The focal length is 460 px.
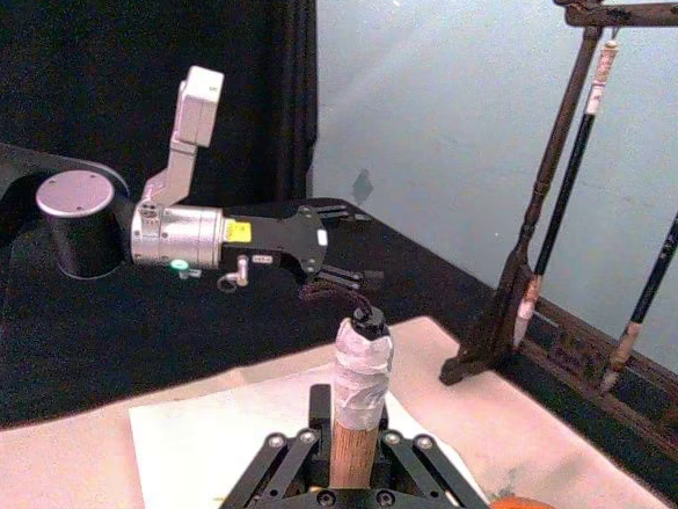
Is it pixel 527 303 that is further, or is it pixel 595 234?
pixel 595 234

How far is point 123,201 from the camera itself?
39.0 cm

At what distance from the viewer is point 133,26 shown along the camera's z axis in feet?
2.708

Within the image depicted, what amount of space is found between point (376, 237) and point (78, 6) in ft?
2.166

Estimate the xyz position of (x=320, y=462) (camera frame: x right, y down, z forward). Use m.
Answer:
(-0.005, 0.059, 0.129)

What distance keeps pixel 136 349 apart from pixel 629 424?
0.456 meters

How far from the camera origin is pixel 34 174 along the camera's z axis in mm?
379

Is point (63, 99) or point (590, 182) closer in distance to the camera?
point (590, 182)

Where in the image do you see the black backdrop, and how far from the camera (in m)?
(131, 43), 0.834 m

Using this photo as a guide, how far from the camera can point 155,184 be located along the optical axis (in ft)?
1.220

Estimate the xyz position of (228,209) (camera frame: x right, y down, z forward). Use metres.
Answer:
(-0.223, -0.092, 0.918)

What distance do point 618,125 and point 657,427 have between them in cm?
30.7

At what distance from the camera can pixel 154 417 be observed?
14.96 inches

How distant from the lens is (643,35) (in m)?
0.454

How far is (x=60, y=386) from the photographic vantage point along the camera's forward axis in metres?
0.418

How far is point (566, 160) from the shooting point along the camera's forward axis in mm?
544

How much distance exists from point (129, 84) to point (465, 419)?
0.830m

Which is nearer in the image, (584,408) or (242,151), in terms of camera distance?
(584,408)
